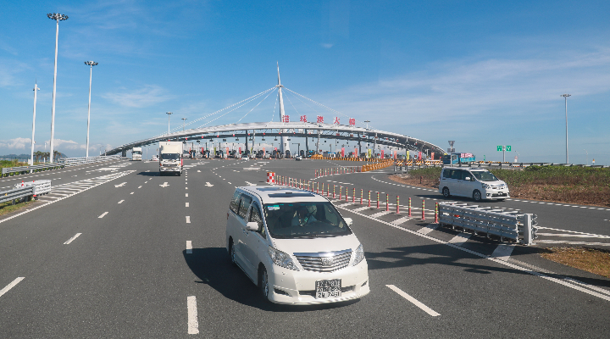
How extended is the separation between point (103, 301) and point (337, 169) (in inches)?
2324

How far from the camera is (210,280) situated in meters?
7.71

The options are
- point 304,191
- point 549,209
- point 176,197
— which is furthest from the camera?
point 176,197

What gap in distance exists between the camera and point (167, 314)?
5988 mm

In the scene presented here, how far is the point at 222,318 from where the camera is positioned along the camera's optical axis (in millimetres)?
5859

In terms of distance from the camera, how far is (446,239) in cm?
1208

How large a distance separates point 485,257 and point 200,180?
31.8 meters

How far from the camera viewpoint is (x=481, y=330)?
18.1 ft

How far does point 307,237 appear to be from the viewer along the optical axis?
6660 millimetres

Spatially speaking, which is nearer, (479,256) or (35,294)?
(35,294)

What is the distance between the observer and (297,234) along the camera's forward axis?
6.77 m

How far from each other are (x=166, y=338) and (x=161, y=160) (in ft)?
130

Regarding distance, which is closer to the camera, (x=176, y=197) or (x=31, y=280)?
(x=31, y=280)

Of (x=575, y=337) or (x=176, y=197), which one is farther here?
(x=176, y=197)

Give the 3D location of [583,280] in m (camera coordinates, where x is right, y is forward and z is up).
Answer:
(5.39, 7.93, -2.14)

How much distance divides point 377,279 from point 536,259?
4.35m

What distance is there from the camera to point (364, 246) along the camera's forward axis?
35.6ft

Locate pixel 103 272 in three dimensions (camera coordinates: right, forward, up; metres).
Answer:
(-4.04, 8.22, -2.07)

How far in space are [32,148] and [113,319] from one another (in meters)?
56.0

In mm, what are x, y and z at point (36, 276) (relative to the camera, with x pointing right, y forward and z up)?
(-5197, 7914, -2071)

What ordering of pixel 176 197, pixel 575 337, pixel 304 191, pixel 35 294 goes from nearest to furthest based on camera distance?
pixel 575 337, pixel 35 294, pixel 304 191, pixel 176 197

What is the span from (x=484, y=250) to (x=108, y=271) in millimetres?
8949

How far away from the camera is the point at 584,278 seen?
26.4 ft
